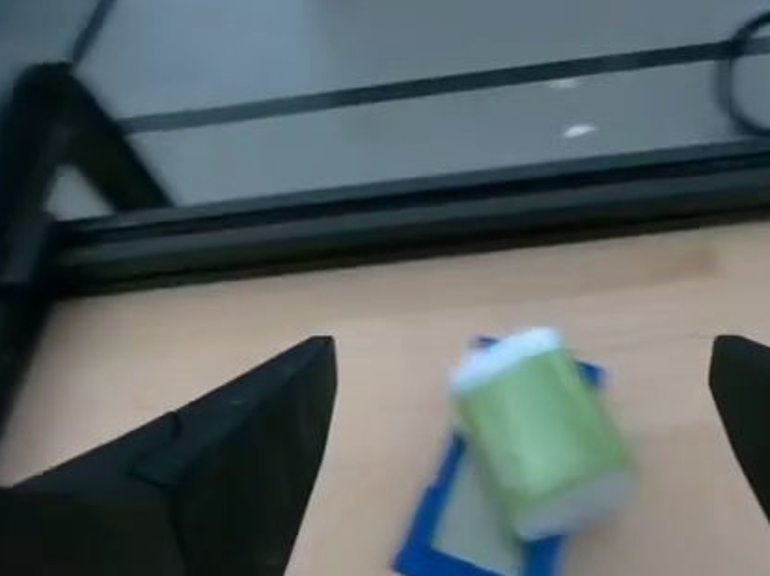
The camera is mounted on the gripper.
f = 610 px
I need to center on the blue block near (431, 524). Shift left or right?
left
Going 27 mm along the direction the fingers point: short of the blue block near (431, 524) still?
no
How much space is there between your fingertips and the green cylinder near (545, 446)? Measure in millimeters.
22 mm
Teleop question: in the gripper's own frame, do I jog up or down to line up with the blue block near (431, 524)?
down
